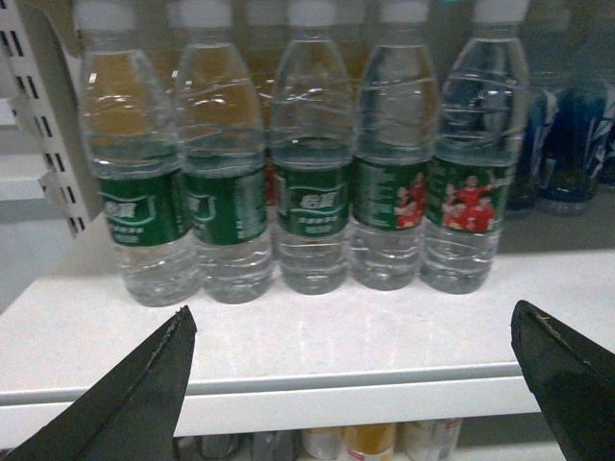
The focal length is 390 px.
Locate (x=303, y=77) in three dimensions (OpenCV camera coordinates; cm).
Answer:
(-0.9, -10.9, 26.0)

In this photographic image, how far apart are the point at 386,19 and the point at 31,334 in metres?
0.35

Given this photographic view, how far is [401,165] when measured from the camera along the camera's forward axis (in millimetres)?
281

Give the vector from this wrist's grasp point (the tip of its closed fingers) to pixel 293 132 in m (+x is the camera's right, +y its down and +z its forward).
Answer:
(-0.025, -0.097, 0.170)

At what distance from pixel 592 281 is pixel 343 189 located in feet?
0.81

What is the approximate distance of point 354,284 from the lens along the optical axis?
0.35 m

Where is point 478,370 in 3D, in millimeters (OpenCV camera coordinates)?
(112, 92, 266)

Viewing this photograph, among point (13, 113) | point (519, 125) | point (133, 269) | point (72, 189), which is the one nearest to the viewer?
point (519, 125)

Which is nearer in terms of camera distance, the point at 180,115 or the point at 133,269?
the point at 180,115

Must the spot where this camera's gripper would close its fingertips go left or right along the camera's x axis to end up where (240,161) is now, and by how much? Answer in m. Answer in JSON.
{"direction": "left", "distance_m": 0.061}

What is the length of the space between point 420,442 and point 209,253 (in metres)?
0.36

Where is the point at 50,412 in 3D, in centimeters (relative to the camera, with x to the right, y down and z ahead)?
(-17.4, 11.4, 25.0)

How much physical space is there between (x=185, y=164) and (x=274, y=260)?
124 mm

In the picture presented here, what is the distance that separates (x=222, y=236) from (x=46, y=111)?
38.1 cm

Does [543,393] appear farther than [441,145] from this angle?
No

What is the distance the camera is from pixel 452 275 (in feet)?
1.07

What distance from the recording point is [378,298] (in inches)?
13.07

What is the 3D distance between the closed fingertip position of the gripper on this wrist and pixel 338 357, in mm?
186

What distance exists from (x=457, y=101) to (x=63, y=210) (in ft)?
1.82

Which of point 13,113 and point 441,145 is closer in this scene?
point 441,145

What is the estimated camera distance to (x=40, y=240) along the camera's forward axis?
0.58 metres

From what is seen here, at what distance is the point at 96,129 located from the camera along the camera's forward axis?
10.00 inches

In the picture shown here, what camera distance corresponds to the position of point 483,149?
27.3cm

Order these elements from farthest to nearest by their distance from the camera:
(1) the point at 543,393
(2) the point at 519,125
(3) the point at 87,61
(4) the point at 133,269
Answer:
1. (4) the point at 133,269
2. (2) the point at 519,125
3. (3) the point at 87,61
4. (1) the point at 543,393

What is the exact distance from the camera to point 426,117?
0.28 metres

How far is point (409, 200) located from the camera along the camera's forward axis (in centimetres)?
29.5

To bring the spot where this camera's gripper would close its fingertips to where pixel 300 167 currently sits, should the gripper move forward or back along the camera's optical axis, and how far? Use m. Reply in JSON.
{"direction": "forward", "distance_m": 0.178}
